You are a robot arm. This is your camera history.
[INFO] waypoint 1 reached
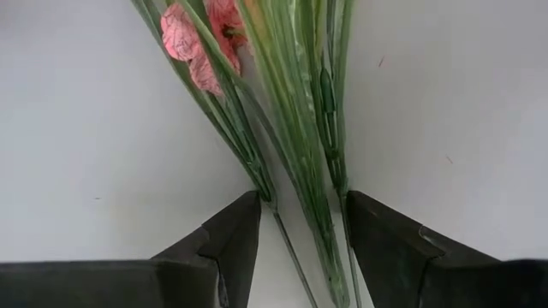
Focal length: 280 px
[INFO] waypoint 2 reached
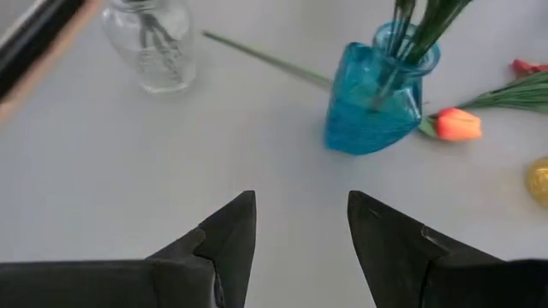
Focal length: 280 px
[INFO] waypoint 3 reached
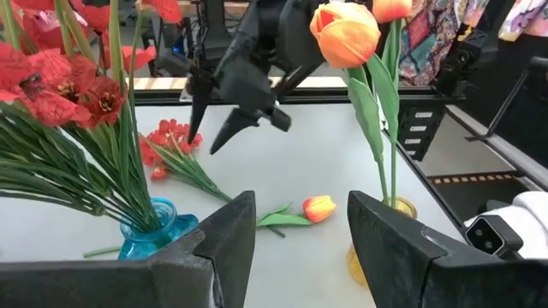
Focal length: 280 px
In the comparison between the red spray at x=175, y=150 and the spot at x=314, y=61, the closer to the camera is the spot at x=314, y=61.
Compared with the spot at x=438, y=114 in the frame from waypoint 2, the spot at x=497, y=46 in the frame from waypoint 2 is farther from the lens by 9.0 cm.
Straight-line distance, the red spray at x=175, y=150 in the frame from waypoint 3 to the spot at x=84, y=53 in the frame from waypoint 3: 35.7 cm.
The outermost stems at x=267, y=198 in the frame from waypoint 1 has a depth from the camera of 11.3 cm.
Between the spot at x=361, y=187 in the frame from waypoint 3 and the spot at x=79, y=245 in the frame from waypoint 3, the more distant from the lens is the spot at x=361, y=187 in the frame from waypoint 3.
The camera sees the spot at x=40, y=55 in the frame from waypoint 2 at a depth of 29.1 cm.
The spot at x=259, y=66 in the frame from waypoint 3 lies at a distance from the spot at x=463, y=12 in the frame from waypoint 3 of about 279.8 cm.
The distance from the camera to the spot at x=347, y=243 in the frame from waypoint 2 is 25.3 cm.
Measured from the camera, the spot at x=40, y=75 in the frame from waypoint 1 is 10.2 cm away.
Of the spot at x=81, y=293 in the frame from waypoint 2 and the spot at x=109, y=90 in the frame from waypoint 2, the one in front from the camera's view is the spot at x=81, y=293 in the frame from waypoint 2.
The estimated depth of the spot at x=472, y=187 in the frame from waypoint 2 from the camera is 29.4 cm.
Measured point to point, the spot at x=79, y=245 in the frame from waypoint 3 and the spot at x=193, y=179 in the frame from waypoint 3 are 17.3 cm apart.
